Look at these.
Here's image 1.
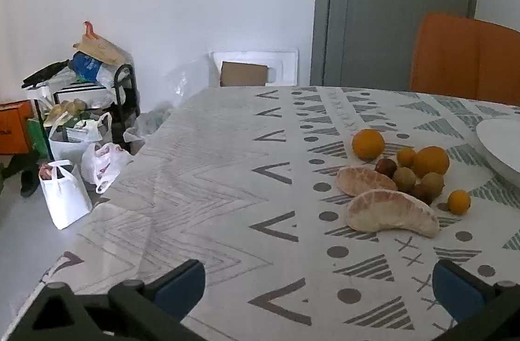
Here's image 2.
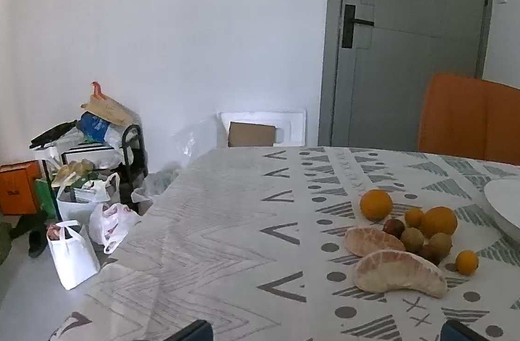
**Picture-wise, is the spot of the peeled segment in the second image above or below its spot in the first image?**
below

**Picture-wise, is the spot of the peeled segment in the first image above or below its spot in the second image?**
above

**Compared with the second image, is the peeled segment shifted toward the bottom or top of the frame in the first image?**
top

